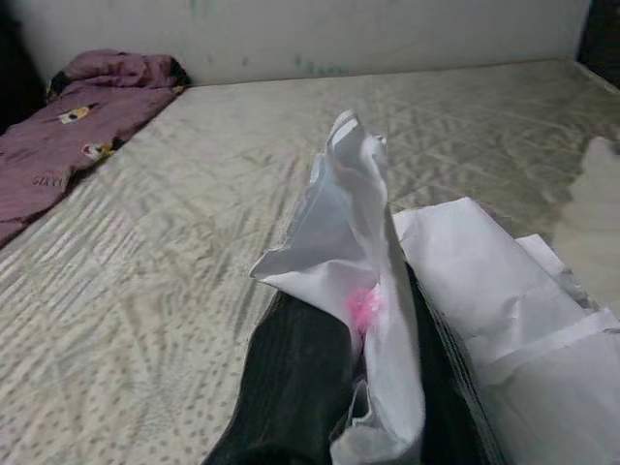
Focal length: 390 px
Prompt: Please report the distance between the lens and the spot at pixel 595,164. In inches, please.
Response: 21.7

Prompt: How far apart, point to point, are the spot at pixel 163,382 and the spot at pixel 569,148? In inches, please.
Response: 31.5

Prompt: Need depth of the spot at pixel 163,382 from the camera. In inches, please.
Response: 17.8

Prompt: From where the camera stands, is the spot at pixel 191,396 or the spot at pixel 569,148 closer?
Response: spot at pixel 191,396

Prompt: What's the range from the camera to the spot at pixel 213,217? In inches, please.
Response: 27.6

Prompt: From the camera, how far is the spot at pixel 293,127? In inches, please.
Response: 37.7

